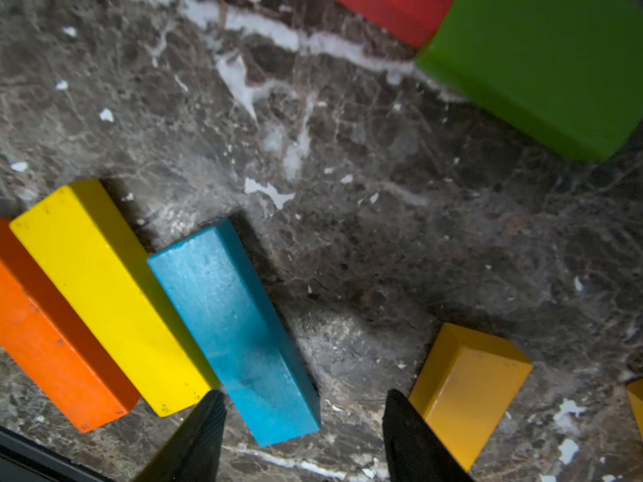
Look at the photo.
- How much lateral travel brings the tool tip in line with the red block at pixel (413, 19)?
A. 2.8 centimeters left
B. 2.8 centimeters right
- B
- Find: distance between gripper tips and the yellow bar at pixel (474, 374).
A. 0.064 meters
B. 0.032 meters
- A
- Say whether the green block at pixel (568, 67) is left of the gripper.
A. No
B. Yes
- A
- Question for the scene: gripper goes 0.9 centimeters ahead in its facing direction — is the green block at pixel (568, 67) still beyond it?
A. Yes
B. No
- A
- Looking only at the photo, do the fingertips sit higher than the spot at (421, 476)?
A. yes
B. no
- A
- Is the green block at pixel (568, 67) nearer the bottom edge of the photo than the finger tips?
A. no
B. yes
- A
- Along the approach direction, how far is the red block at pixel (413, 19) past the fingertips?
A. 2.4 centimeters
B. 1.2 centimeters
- A
